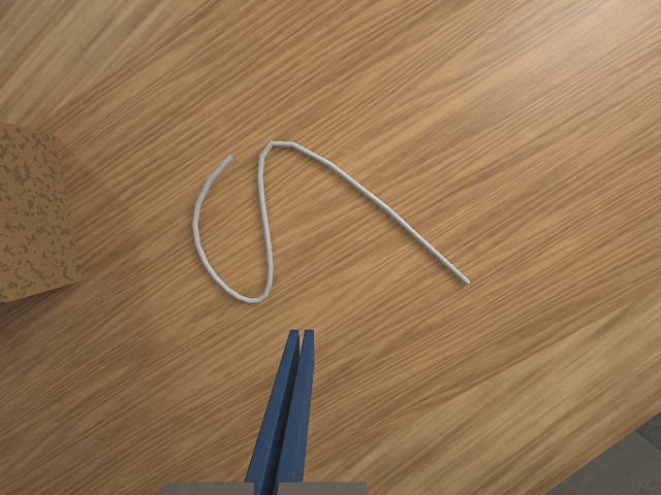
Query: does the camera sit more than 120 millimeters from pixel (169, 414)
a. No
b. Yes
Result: b
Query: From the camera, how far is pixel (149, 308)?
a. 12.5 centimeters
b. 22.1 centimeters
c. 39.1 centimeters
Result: b
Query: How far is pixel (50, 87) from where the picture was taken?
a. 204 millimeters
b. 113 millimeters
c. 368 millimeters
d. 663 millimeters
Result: a
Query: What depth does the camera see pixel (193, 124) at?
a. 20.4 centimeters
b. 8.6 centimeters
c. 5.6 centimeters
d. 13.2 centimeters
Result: a
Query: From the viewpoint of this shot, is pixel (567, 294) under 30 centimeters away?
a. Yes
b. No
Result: a
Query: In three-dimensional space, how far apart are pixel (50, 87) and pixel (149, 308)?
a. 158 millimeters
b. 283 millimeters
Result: a
